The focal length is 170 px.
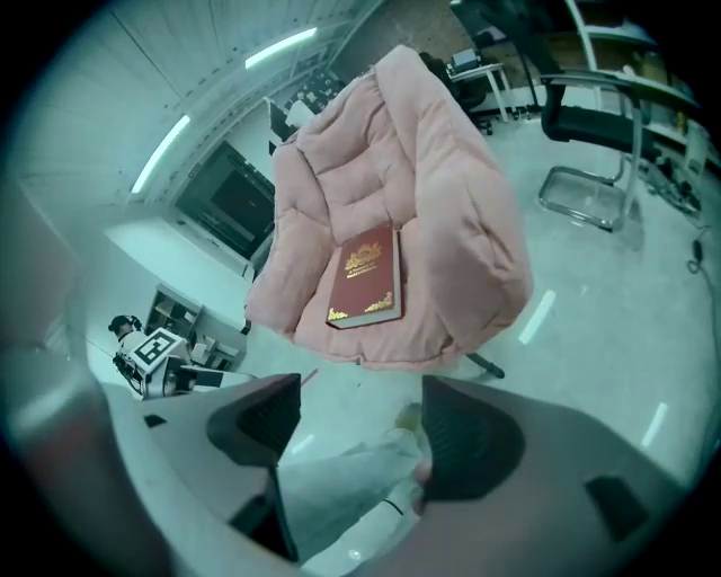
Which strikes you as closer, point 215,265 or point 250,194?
point 215,265

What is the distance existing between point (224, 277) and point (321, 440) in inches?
114.73

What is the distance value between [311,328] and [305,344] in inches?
1.91

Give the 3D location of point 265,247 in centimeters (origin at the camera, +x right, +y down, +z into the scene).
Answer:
(-235.6, -107.7, 374.1)

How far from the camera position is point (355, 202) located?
0.545 metres

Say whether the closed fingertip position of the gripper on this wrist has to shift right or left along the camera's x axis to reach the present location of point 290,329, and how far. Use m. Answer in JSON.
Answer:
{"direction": "left", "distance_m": 0.198}

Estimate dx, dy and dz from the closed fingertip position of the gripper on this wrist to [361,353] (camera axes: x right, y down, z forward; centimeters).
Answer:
(0.4, 7.6, 23.8)

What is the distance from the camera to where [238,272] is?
2.963 m

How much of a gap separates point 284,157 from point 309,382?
115.6 centimetres

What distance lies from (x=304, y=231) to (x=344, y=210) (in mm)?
155

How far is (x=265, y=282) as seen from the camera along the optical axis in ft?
1.448

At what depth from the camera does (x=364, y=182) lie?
490mm

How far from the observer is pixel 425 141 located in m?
0.242

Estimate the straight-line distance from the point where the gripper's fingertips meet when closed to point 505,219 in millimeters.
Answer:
174

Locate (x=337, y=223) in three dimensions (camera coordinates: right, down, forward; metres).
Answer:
(-0.088, -0.241, 0.576)

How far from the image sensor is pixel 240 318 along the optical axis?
2039mm

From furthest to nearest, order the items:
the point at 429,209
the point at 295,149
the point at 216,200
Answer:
the point at 216,200, the point at 295,149, the point at 429,209

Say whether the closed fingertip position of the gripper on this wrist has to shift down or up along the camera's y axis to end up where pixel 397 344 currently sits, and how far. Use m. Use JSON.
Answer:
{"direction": "down", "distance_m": 0.040}

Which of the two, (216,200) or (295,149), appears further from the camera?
(216,200)

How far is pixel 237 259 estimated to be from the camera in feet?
10.924

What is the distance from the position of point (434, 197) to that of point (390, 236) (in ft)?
0.672

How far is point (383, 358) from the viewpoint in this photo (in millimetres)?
308

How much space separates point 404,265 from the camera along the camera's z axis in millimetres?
378

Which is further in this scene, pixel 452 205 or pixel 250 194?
pixel 250 194

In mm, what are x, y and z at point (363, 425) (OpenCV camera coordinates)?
(5, 576, 622)

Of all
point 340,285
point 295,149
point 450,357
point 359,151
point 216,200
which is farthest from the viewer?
point 216,200

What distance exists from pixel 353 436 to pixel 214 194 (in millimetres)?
4818
